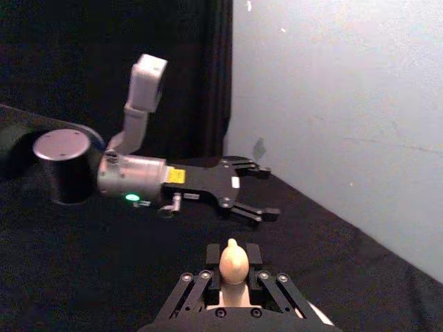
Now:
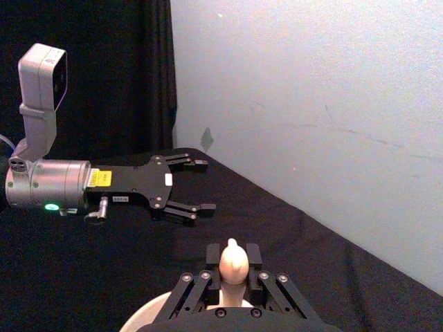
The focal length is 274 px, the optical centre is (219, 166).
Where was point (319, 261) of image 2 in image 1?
[377, 280]
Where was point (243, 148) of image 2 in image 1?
[297, 159]
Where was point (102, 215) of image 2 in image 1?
[176, 209]
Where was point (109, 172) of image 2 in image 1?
[183, 171]
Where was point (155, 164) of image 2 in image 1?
[223, 167]
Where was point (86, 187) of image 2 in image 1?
[163, 182]
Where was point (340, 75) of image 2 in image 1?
[412, 92]
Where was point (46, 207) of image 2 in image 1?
[127, 197]
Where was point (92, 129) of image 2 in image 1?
[151, 132]
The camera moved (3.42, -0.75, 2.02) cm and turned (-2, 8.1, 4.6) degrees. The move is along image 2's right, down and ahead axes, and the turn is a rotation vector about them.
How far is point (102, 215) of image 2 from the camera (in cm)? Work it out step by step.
Same point in image 1: (176, 209)
Lens distortion: small
Without the rotation = (176, 209) rotated by (2, -8.1, -4.6) degrees = (139, 205)
Shift in x = 139 - 102 = 37 px
Pixels from centre = 139 - 219 = -80 px
Depth = (focal length * move right - pixels from centre * move ahead) / shift = (274 * 3.42 - (-80) * 2.02) / 37 = (937.08 - (-161.6)) / 37 = 1098.68 / 37 = 29.7 cm
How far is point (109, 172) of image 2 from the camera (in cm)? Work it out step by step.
Same point in image 1: (183, 171)
Lens distortion: small
Without the rotation = (183, 171) rotated by (2, -8.1, -4.6) degrees = (143, 166)
Shift in x = 143 - 109 = 34 px
Pixels from centre = 143 - 219 = -76 px
Depth = (focal length * move right - pixels from centre * move ahead) / shift = (274 * 3.42 - (-76) * 2.02) / 34 = (937.08 - (-153.52)) / 34 = 1090.6 / 34 = 32.1 cm
